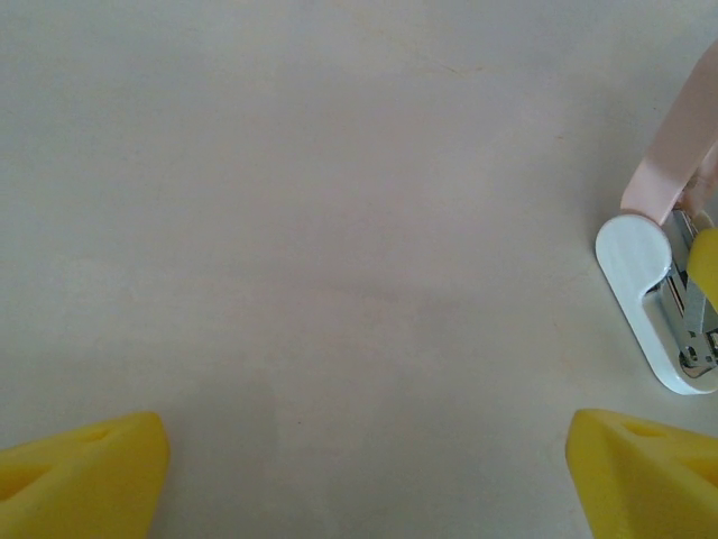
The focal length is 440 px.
**Question:** What's the distance from my viewpoint to the surface at x=337, y=221?
**Answer:** 0.134 m

**Question:** camera to the stapler at x=634, y=253 distance pls
**Answer:** 0.149 m

**Question:** depth from camera for the surface at x=681, y=395
**Answer:** 0.151 m

**Question:** i need the depth for the surface at x=306, y=165
**Answer:** 0.137 m

**Question:** Quick sanity check: the surface at x=199, y=203 more than 0.2 m out from the camera?
**Answer:** No

